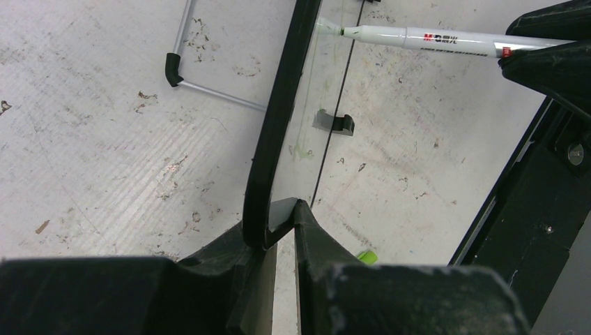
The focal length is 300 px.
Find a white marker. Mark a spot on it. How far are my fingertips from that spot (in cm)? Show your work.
Where the fingertips would meet: at (283, 205), depth ≈ 14.9 cm
White marker: at (413, 38), depth ≈ 14.5 cm
Forward = object depth - fingertip depth = 14.5 - 14.9 = -0.4 cm
Right of the fingertips ≈ 6.3 cm
Down from the fingertips ≈ -8.1 cm
Total distance = √(forward² + right² + down²) = √((-0.4)² + 6.3² + (-8.1)²) = 10.3 cm
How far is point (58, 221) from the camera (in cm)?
23.1
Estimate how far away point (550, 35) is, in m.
0.136
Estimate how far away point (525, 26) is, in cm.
13.9
